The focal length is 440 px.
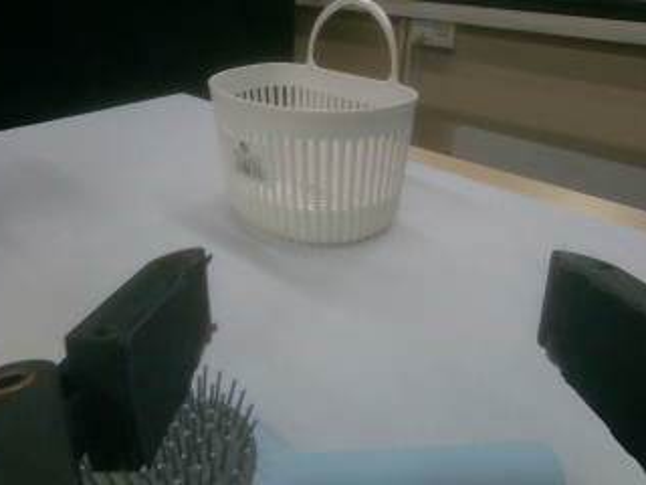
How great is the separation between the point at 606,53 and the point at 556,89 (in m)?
0.191

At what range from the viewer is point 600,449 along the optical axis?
19.1 cm

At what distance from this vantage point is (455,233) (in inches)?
13.78

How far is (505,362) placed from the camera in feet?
0.773

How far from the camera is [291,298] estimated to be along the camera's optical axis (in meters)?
0.280

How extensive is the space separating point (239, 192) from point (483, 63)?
163.2cm

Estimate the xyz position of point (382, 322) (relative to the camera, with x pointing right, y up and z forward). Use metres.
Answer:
(0.036, -0.048, 0.262)

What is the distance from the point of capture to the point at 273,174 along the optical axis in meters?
0.302

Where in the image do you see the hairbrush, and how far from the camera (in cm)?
[402, 461], 18.7 cm

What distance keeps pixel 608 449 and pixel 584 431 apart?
11 millimetres

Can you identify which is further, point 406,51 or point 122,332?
point 406,51

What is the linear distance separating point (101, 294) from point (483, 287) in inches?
9.74

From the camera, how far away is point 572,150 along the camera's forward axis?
163.1 cm

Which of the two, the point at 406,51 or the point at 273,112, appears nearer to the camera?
the point at 273,112

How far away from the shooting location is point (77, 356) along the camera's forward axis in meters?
0.064

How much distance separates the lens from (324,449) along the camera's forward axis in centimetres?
19.2

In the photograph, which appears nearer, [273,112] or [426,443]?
[426,443]

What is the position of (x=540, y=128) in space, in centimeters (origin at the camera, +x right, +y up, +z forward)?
(83.7, 44.0, 166.3)
